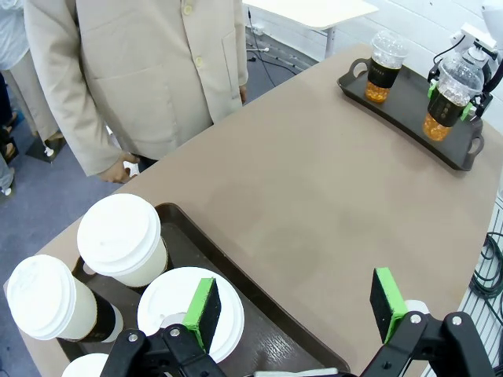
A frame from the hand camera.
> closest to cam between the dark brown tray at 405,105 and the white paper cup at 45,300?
white paper cup
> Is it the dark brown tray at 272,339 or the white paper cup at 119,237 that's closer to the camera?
white paper cup
